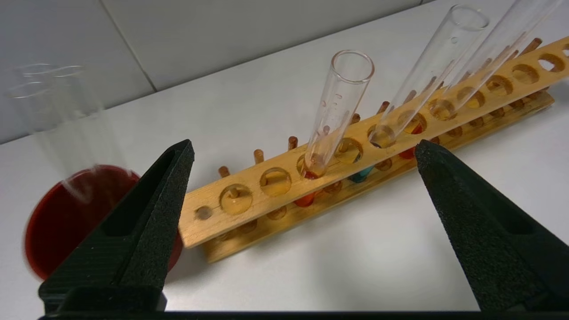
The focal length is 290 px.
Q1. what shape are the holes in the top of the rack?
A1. round

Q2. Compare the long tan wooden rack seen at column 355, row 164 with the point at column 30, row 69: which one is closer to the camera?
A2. long tan wooden rack seen at column 355, row 164

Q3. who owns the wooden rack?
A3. can't tell from the photo

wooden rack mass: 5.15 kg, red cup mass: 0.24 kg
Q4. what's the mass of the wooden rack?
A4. 5.15 kg

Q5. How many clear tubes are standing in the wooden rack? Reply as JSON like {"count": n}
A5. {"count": 3}

